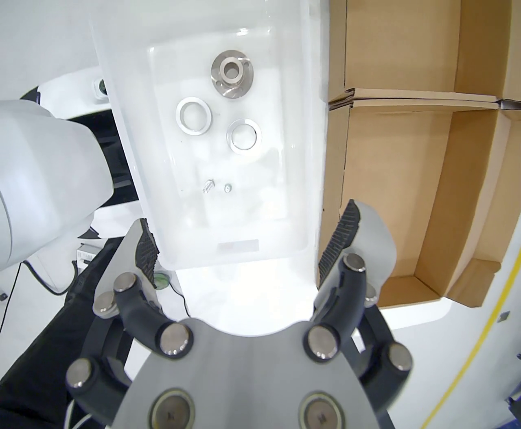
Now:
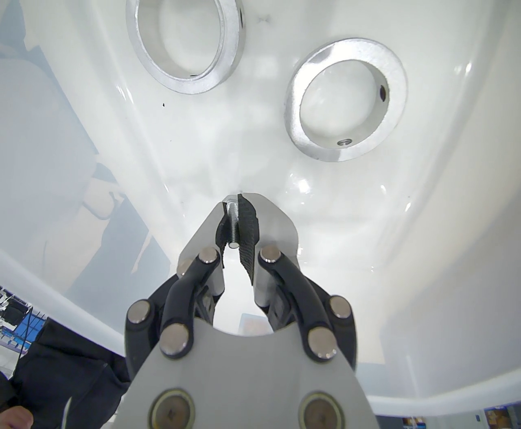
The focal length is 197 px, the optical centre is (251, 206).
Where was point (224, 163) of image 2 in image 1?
[204, 164]
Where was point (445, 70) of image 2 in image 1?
[274, 124]
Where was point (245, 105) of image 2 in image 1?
[212, 139]
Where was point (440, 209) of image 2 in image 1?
[298, 176]
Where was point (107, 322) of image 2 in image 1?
[153, 221]
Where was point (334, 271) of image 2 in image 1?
[267, 227]
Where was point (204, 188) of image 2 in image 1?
[194, 179]
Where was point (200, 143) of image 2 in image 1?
[194, 156]
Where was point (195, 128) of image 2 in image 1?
[192, 149]
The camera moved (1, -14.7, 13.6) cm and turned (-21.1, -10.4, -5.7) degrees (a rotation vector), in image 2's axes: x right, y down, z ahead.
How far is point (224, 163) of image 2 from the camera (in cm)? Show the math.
Same point in image 1: (204, 164)
Lens distortion: small
Corrected for the turn = (204, 164) rotated by (21.1, 10.4, 5.7) degrees = (245, 76)
Shift in y = 76 − 163 = -87 px
Pixels from centre = 76 − 206 = -130 px
Depth = (focal length × move down − pixels from centre × move ahead) / shift = (197 × (-14.7) − (-130) × 13.6) / (-87) = (-2895.9 − (-1768)) / (-87) = -1127.9 / (-87) = 13.0 cm
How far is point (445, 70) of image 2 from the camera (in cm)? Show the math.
Same point in image 1: (274, 124)
Lens distortion: too large to triangulate
Estimated depth ≈ 7.7 cm
